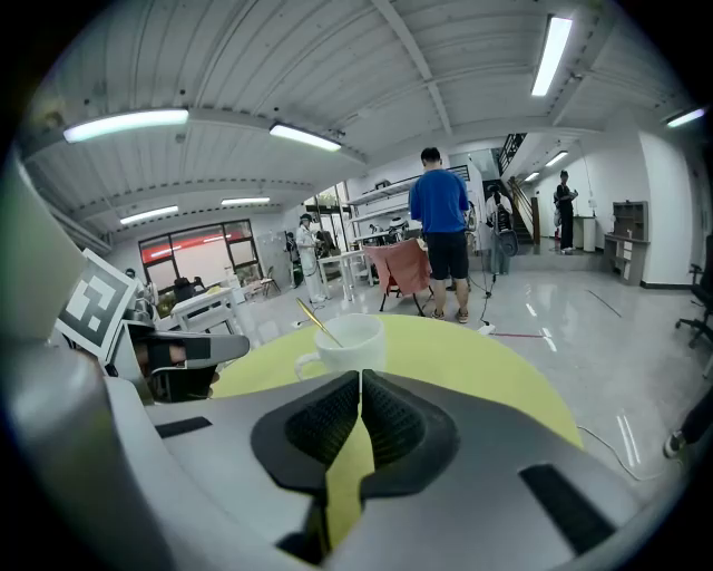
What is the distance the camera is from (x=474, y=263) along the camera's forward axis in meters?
3.211

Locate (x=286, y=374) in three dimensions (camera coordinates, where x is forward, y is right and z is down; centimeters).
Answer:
(31.8, -15.4, 18.1)

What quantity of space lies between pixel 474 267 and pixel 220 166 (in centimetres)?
561.0

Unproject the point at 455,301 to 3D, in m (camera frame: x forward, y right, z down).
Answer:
(2.120, 1.288, 0.182)

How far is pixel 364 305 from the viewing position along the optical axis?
2732 millimetres

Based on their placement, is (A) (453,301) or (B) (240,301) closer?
(A) (453,301)

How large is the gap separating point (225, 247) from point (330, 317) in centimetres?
493.9

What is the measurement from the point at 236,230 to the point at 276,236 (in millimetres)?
1416

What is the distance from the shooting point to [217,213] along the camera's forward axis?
4.214m

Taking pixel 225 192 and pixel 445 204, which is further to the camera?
pixel 225 192

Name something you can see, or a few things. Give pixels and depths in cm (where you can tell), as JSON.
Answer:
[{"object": "hall", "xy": [440, 229], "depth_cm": 141.2}, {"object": "cup", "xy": [350, 342]}]

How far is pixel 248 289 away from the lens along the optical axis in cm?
510.9

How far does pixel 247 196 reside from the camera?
160.53 inches

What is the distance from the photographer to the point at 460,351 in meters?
0.300

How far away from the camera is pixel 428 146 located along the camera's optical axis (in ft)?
9.453

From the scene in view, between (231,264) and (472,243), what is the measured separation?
6956mm

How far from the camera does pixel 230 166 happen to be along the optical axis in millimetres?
2472

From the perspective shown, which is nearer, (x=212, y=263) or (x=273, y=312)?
(x=273, y=312)
